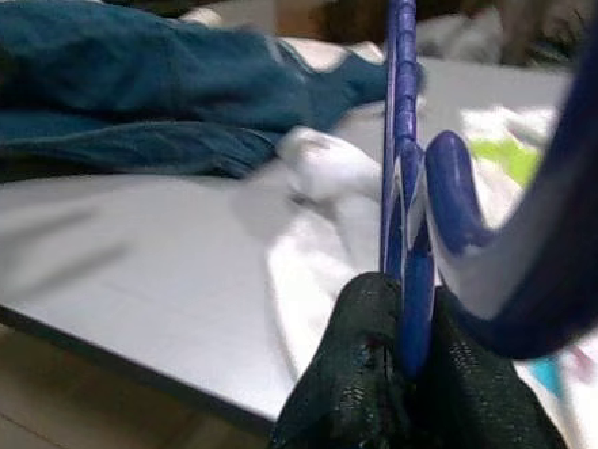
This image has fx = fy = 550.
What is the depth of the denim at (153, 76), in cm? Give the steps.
True span ≈ 13.5 cm
Opposite edges: (152, 170), (155, 16)
Span in the image = √((155 - 152)² + (170 - 16)²) = 154 px
Distance from the camera = focal length · true span / span in the image = 550 · 13.5 / 154 = 48.2 cm
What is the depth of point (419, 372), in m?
0.072
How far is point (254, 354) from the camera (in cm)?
27.5
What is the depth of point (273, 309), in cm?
30.3
